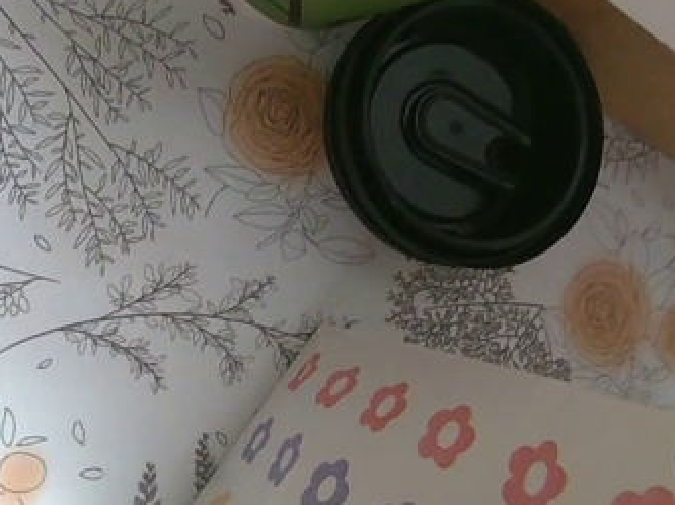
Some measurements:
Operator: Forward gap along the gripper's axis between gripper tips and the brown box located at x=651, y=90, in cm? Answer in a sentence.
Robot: The along-axis distance from the fingertips to the brown box located at x=651, y=90 works out to 19cm.
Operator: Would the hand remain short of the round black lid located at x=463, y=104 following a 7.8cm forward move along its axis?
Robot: yes
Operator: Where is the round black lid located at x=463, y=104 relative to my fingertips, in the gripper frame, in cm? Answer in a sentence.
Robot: The hand-frame displacement from the fingertips to the round black lid located at x=463, y=104 is 6cm to the right, 3cm down and 17cm forward.
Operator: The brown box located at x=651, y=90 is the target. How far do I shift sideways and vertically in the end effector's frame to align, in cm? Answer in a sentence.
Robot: The alignment correction needed for the brown box located at x=651, y=90 in the tool frame is 13cm to the right and 3cm down.
